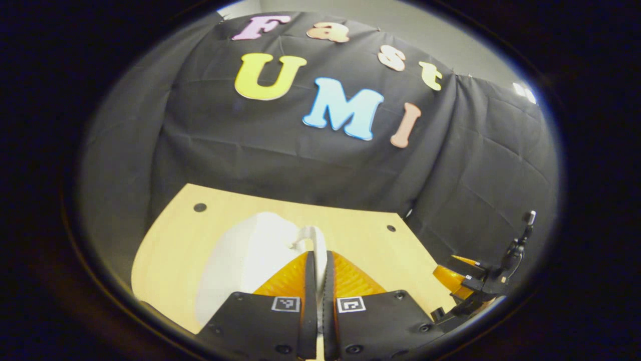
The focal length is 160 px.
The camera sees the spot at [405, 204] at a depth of 125.0 centimeters.
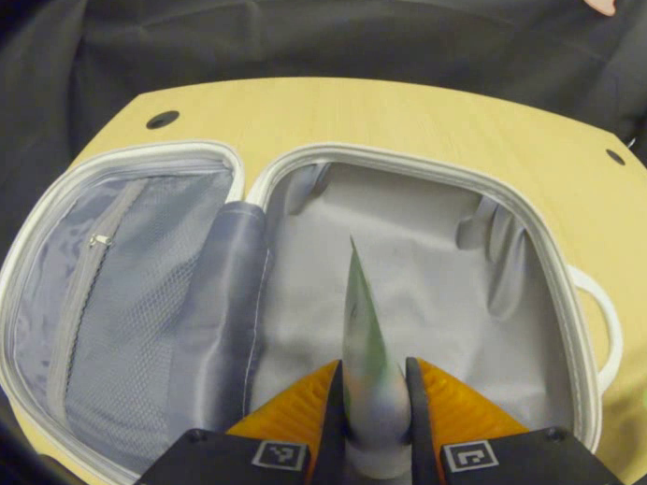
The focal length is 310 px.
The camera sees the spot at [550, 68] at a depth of 55.7 centimeters.
